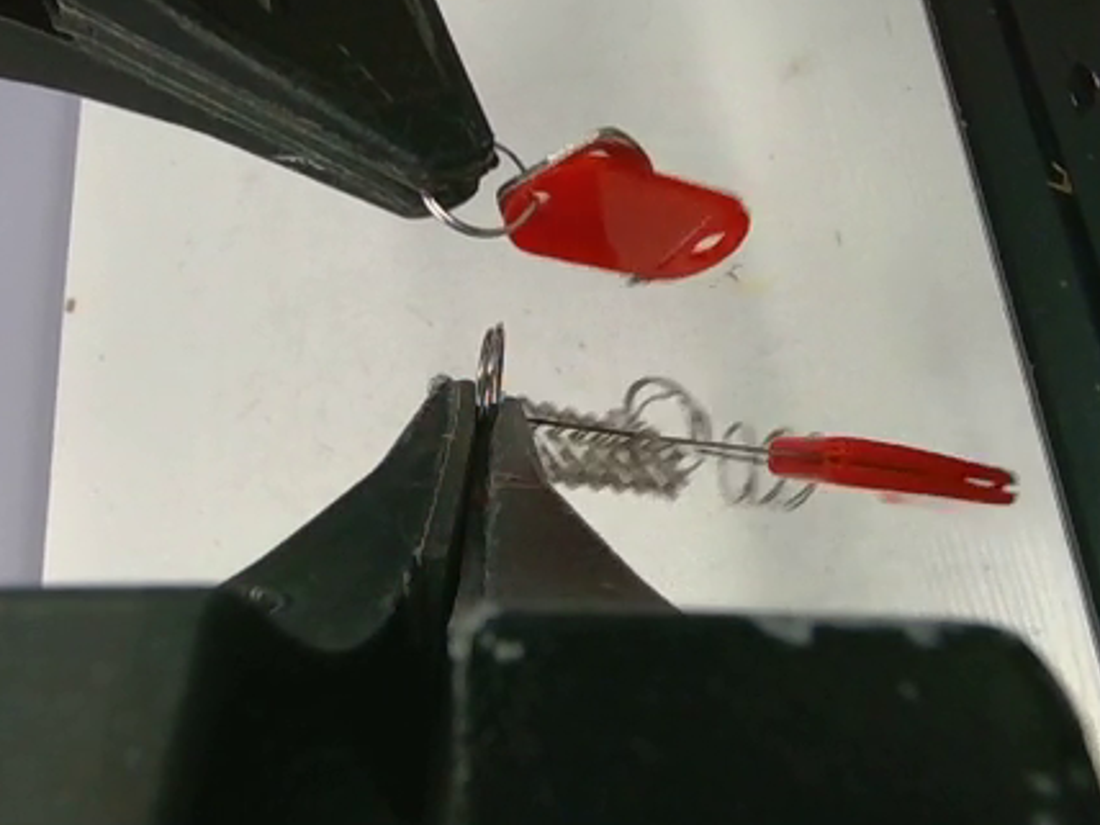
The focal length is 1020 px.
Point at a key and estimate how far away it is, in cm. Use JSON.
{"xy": [625, 219], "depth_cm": 16.3}
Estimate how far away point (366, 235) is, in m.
0.620
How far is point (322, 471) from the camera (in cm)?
59.5
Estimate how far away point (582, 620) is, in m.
0.034
